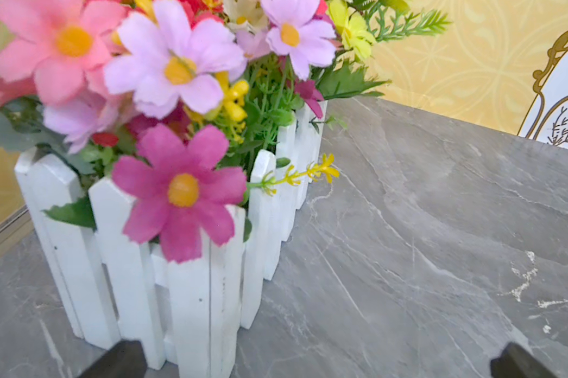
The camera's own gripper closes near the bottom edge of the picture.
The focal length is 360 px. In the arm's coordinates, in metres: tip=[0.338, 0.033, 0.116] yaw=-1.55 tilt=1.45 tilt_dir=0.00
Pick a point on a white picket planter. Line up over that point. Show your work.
White picket planter: at (181, 308)
Spot straight below the gripper: below the picture
Offset right in the picture ≈ -0.048 m
Offset up in the picture ≈ 0.046 m
Picture right, in the arm's axes = (cos(yaw), sin(yaw)) = (cos(-1.55), sin(-1.55)) = (0.021, -1.000)
Picture up, in the arm's axes = (-sin(yaw), cos(yaw)) = (1.000, 0.021)
Move = offset right · picture right + offset up · picture up = -0.048 · (0.021, -1.000) + 0.046 · (1.000, 0.021) = (0.045, 0.049) m
Goal = tip + move = (0.338, 0.033) + (0.045, 0.049) = (0.383, 0.082) m
Distance to move = √(0.045² + 0.049²) = 0.067 m
Lined up before moving (within 0.02 m)? 0.067 ≥ 0.02, so no
